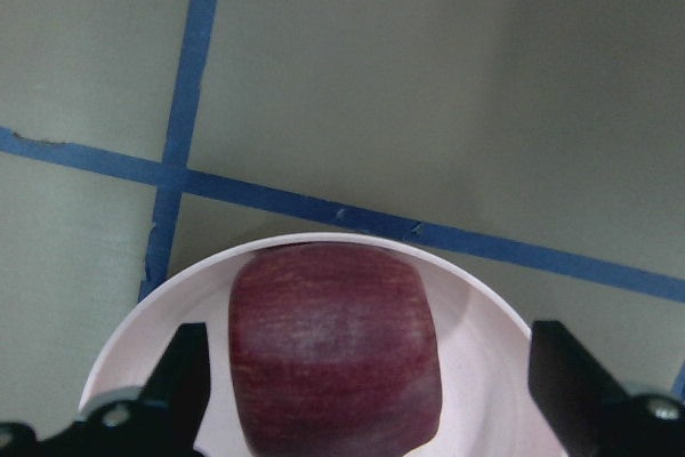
Given the gripper's current pointing direction, how far ahead of the fingertips is the plate at (x=496, y=439)? Give it in millimeters. A rough figure will do.
63
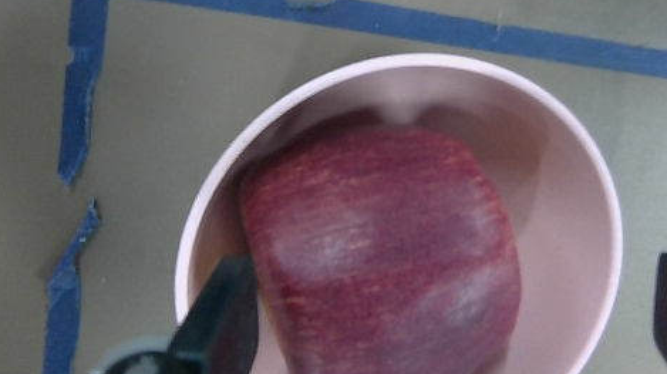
Given the gripper's current pointing direction, how far ahead of the fingertips is the bowl at (x=541, y=158)? Give it in millimeters. A rough figure will do.
55
